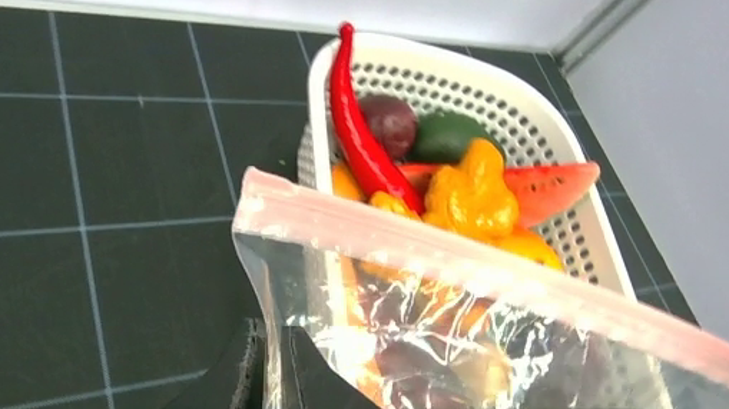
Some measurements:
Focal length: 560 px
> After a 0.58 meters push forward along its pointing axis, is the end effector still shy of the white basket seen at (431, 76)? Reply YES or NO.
NO
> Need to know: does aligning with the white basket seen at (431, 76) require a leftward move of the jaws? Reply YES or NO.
NO
